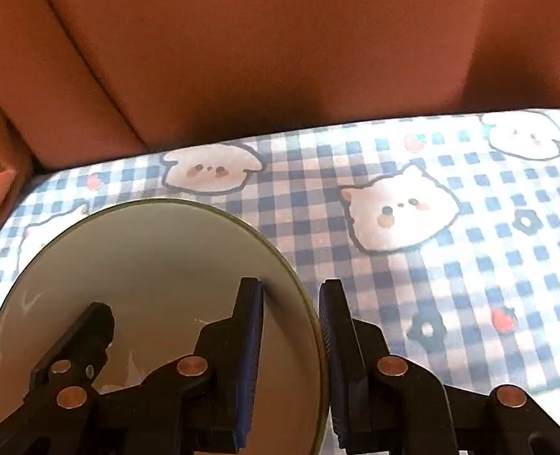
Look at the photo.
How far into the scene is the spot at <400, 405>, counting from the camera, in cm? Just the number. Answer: 6.9
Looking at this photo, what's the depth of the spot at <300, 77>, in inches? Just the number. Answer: 13.3
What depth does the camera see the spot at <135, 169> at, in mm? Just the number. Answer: 391
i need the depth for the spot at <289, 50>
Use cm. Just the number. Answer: 30.9
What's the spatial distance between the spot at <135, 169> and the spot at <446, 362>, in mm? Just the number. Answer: 344
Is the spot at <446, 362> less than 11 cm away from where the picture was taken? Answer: no
